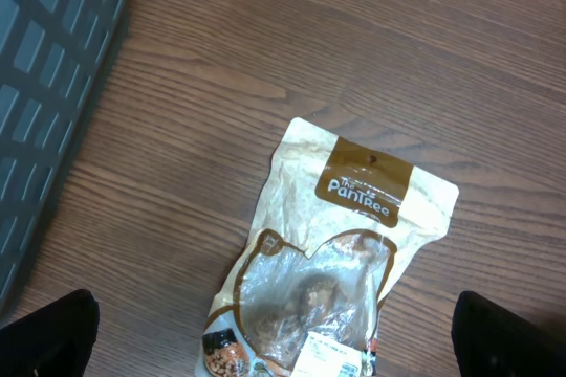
> How far forward must the end effector still travel before its fingertips draw level with the beige plastic snack pouch in metres?
0.164 m.
> To get my fingers lined up with the beige plastic snack pouch, which way and how far do I move sideways in metres?
Right by 0.064 m.
